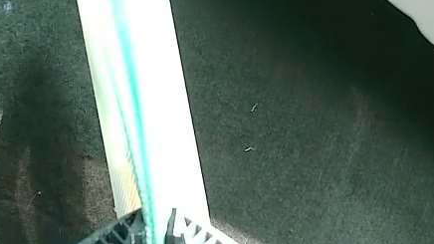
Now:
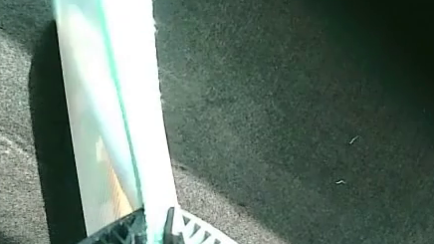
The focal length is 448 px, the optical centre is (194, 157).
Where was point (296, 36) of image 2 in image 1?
[180, 16]
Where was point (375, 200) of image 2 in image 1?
[287, 162]
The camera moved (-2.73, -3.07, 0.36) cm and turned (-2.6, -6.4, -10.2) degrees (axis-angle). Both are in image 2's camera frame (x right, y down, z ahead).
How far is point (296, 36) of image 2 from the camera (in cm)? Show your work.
Same point in image 1: (180, 16)
Lens distortion: small
Corrected for the turn = (180, 16) rotated by (2.6, 6.4, 10.2) degrees = (258, -3)
Shift in y = -3 - 36 = -39 px
Pixels from centre = -3 - 157 = -160 px
Depth = (focal length * move down - pixels from centre * move ahead) / shift = (448 * (-3.07) - (-160) * 0.36) / (-39) = (-1375.36 - (-57.6)) / (-39) = -1317.76 / (-39) = 33.8 cm
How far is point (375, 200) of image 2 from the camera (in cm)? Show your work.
Same point in image 1: (287, 162)
Lens distortion: small
Corrected for the turn = (287, 162) rotated by (2.6, 6.4, 10.2) degrees = (340, 163)
Shift in y = 163 - 200 = -37 px
Pixels from centre = 163 - 157 = 6 px
Depth = (focal length * move down - pixels from centre * move ahead) / shift = (448 * (-3.07) - 6 * 0.36) / (-37) = (-1375.36 - 2.16) / (-37) = -1377.52 / (-37) = 37.2 cm
